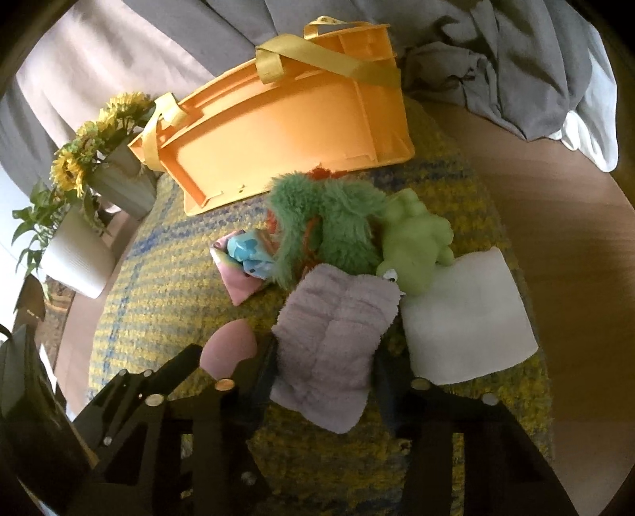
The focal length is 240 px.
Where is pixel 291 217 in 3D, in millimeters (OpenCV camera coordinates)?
(-17, -33, 139)

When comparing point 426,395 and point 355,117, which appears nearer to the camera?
point 426,395

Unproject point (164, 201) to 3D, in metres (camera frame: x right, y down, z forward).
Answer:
(-0.300, -0.139, 0.386)

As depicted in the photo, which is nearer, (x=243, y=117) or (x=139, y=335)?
(x=243, y=117)

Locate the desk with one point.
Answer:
(555, 222)

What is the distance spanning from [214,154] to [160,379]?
218 mm

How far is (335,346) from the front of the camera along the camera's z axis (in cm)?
10.2

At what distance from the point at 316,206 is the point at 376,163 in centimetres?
11.7

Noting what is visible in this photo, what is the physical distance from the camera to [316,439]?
11.9cm

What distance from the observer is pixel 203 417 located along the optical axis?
0.061 meters

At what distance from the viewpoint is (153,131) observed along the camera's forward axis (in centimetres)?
16.9

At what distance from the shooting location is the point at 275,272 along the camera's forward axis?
0.511 ft

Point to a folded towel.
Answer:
(468, 317)

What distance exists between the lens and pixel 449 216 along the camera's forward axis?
17.0cm

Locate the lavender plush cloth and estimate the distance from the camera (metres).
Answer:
(337, 337), 0.103 metres

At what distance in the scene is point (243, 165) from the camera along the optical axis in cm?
23.5

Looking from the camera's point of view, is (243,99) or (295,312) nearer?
(295,312)

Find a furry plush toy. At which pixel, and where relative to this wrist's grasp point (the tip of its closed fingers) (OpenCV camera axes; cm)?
(329, 230), offset (0.4, -6.1, 0.8)

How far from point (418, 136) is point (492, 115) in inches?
5.48

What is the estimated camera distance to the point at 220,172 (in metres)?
0.243

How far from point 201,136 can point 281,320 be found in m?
0.206
